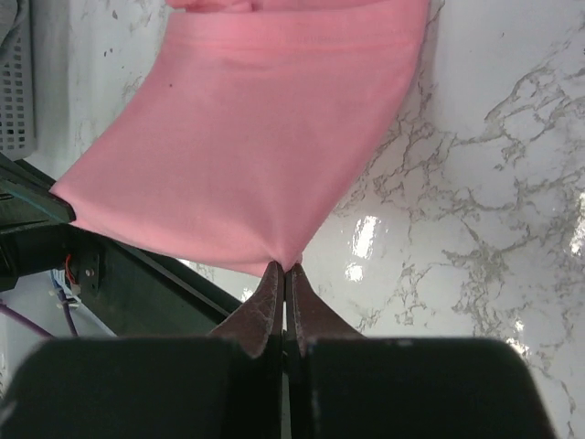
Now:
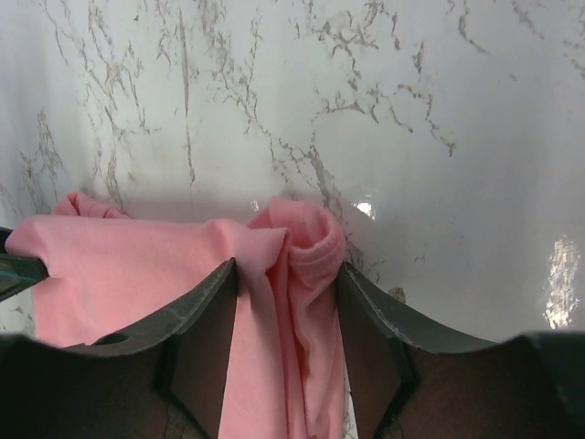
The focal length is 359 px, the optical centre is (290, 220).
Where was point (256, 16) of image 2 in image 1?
out of view
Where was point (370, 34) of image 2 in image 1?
out of view
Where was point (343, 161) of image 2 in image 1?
out of view
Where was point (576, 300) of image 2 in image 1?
out of view
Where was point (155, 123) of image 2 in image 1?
out of view
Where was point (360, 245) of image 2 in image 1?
out of view
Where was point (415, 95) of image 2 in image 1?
out of view
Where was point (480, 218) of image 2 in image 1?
out of view
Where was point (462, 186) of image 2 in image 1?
out of view
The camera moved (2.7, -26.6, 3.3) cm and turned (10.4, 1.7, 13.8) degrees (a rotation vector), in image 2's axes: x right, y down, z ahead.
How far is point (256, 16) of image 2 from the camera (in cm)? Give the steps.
Match in image 1: out of view, so can't triangulate
Depth by eye ≈ 15.8 cm
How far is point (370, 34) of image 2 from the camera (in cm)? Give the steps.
Match in image 1: out of view, so can't triangulate
Depth by eye ≈ 13.4 cm
